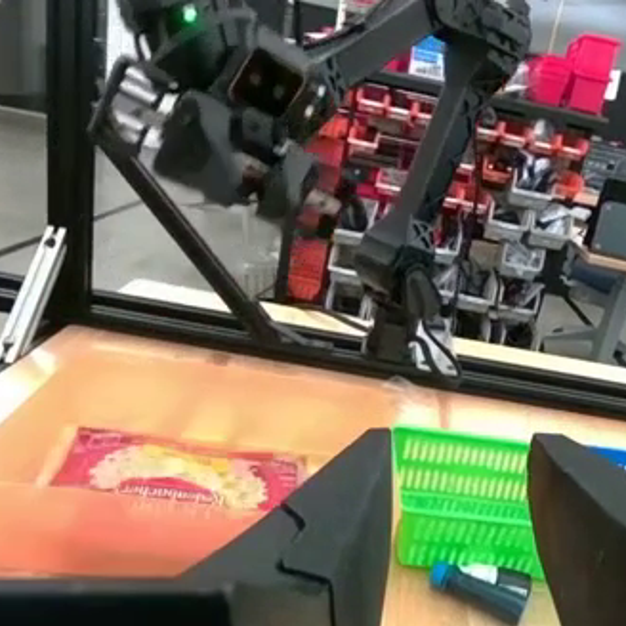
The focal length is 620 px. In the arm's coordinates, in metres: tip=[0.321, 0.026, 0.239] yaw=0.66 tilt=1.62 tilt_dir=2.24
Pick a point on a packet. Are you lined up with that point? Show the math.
Packet: pixel (176, 468)
Spot straight below the gripper: below the picture
Offset right in the picture: about -0.131 m
Offset up in the picture: about 0.269 m
Picture right, in the arm's axes = (cos(yaw), sin(yaw)) = (cos(0.66), sin(0.66)) = (0.790, 0.613)
Picture up, in the arm's axes = (-sin(yaw), cos(yaw)) = (-0.613, 0.790)
Move = offset right * picture right + offset up * picture up = -0.131 * (0.790, 0.613) + 0.269 * (-0.613, 0.790) = (-0.268, 0.132) m
Target = tip + move = (0.321, 0.026) + (-0.268, 0.132) = (0.053, 0.158) m
Distance to move = sqrt((-0.268)^2 + 0.132^2) = 0.299 m
Lined up (within 0.02 m)? 0.299 >= 0.02, so no
